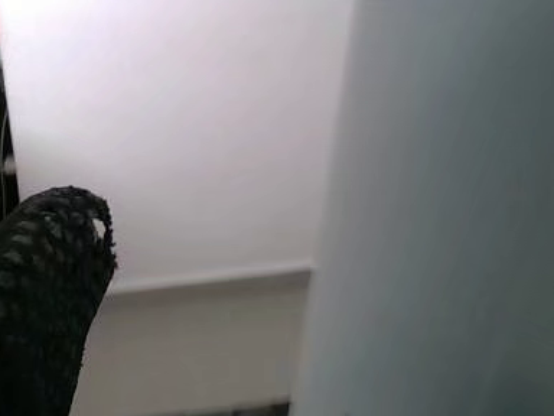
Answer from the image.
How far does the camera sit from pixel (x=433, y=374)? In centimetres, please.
Maybe 6.4 centimetres.

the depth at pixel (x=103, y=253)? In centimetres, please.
Around 8.9 centimetres.

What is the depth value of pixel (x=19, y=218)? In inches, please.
Looks like 3.2 inches.

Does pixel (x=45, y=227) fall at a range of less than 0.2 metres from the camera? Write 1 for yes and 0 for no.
1

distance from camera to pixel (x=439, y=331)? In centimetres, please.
Roughly 6.2 centimetres from the viewpoint.

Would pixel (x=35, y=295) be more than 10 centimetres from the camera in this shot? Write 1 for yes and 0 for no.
0

